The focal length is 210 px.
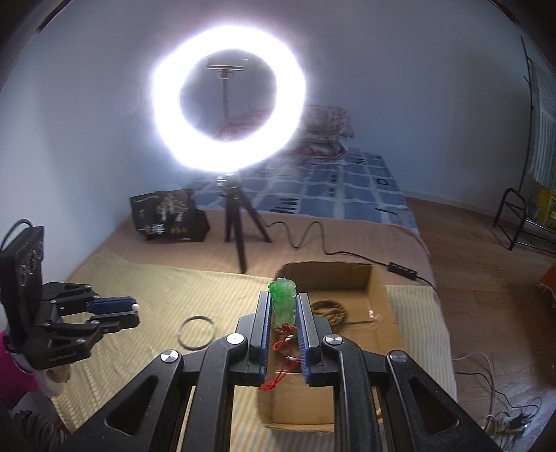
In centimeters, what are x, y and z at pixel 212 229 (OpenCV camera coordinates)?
(-19.2, -3.3, 60.1)

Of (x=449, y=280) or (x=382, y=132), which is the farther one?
(x=382, y=132)

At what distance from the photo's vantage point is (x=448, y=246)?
0.963 meters

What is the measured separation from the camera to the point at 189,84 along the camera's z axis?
2.678 ft

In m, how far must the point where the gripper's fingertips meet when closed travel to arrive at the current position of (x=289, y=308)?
0.009

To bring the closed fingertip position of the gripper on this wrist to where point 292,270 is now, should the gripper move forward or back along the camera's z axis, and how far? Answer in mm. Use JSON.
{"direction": "forward", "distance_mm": 241}

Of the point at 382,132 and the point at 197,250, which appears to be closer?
the point at 197,250

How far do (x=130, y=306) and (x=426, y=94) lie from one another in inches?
71.62

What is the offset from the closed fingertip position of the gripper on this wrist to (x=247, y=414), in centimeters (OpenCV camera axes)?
(-4.3, 19.5, 8.6)

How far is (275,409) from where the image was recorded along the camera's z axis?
0.218 metres

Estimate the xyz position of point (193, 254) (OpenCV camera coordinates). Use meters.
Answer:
(-0.217, 0.032, 0.511)

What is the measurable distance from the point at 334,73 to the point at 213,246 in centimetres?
143.5

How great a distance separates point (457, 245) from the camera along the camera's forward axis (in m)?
0.964

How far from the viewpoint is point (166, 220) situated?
52.1 centimetres

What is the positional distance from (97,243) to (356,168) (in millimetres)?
1258

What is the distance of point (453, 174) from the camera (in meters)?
1.227

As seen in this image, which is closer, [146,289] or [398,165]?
[146,289]

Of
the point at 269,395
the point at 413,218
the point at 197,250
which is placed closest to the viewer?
the point at 269,395

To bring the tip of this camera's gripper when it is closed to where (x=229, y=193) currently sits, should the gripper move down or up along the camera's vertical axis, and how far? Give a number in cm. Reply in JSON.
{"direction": "up", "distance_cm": 13.2}

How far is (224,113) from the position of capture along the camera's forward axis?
320 mm

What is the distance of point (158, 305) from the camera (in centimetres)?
37.4

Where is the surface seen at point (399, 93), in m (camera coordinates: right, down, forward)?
(0.843, -1.039, 1.054)

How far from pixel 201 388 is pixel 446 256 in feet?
4.160

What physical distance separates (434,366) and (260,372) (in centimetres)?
34.0

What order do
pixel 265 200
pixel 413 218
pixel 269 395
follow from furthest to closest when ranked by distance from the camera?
pixel 265 200
pixel 413 218
pixel 269 395

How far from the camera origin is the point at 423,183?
1379mm

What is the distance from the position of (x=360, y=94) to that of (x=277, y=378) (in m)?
1.627
